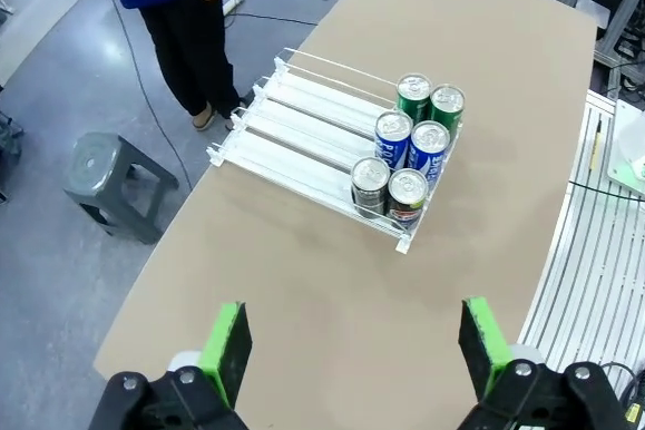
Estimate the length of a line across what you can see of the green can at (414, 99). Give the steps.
True size ≈ 4.6 cm
Edge pixels: (398, 99), (429, 99)
Size in the image = 429 - 398 = 31 px
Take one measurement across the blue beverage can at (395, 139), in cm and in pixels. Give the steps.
True size ≈ 4.4 cm
Edge pixels: (375, 136), (407, 142)
Size in the image = √((407 - 375)² + (142 - 136)²) = 33 px
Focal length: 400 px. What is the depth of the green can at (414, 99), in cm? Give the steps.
Depth = focal length · true size / size in the image = 400 · 4.6 / 31 = 59.4 cm
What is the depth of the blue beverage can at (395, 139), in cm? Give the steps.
Depth = focal length · true size / size in the image = 400 · 4.4 / 33 = 53.3 cm
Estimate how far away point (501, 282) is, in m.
0.587
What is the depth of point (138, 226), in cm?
144.5
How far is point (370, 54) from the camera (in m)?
0.788
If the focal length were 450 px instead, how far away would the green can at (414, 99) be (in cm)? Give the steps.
Depth = focal length · true size / size in the image = 450 · 4.6 / 31 = 66.8 cm
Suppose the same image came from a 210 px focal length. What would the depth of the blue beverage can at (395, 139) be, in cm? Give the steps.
Depth = focal length · true size / size in the image = 210 · 4.4 / 33 = 28.0 cm
